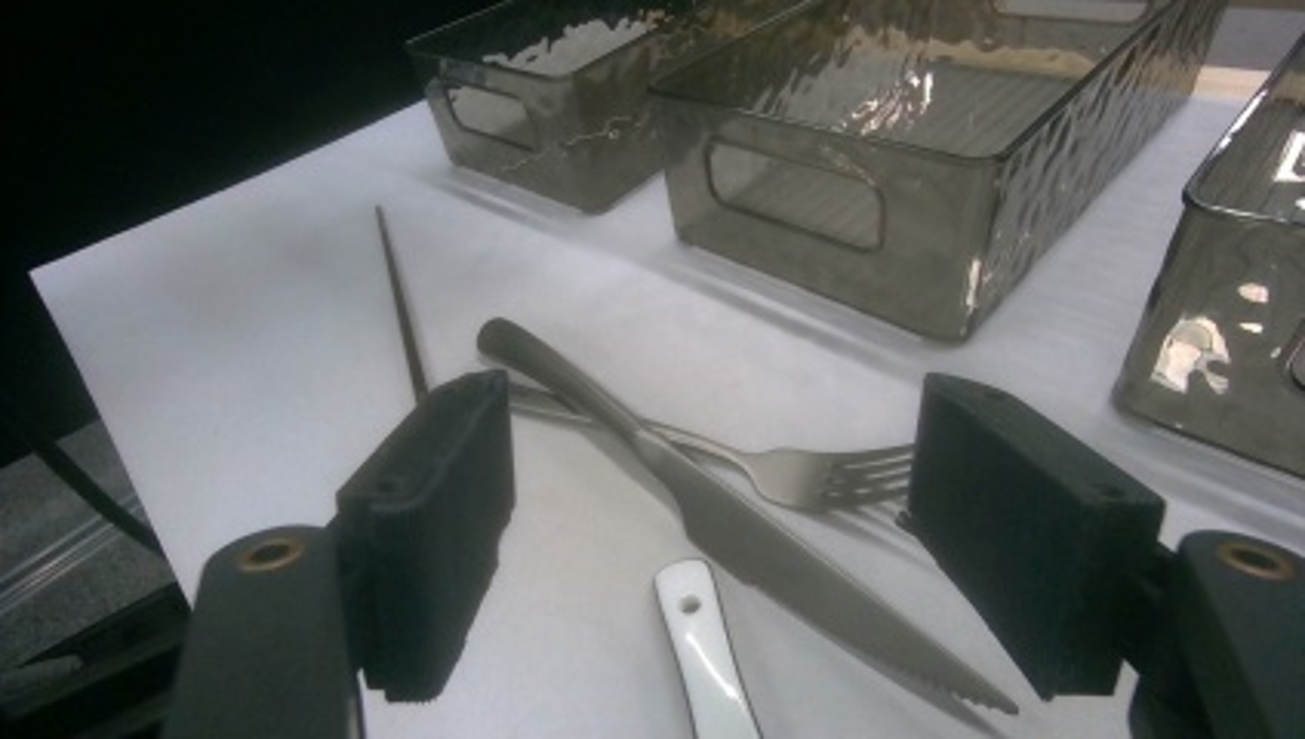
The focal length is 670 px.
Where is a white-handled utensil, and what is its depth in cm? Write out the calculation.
Location: (700, 648)
Endpoints: (679, 661), (729, 646)
Span in pixels = sqrt((729 - 679)^2 + (661 - 646)^2) = 52 px
Actual span: about 1.4 cm
Distance = focal length * actual span / span in pixels = 670 * 1.4 / 52 = 18.0 cm
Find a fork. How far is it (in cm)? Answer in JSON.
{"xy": [801, 469], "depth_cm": 22.3}
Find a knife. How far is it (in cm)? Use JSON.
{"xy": [724, 515], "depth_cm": 21.4}
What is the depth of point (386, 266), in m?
0.368
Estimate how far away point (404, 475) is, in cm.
7.2
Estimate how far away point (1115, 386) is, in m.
0.220
